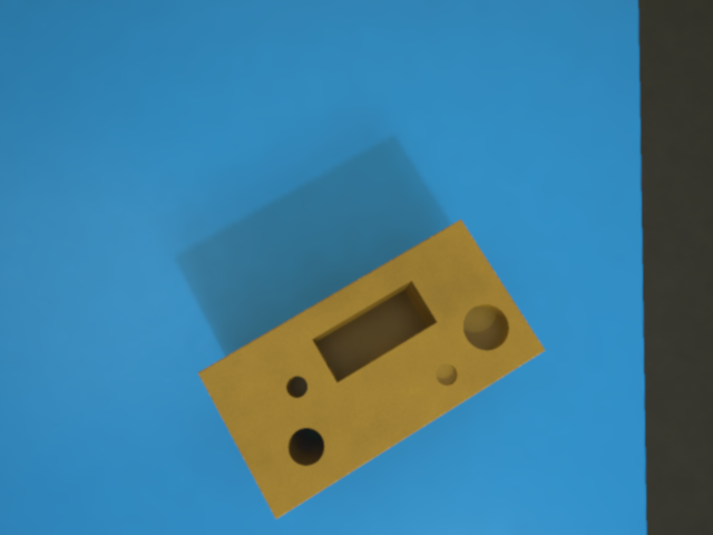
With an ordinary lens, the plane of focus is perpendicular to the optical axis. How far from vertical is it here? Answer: 80 degrees
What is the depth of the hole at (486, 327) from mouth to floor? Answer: 9 millimetres
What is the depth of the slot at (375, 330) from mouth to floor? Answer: 30 millimetres
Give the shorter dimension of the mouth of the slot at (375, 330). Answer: 21 millimetres
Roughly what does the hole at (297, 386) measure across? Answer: 9 millimetres
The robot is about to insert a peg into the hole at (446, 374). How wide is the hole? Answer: 9 millimetres
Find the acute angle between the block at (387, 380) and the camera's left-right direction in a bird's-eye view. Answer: 31 degrees
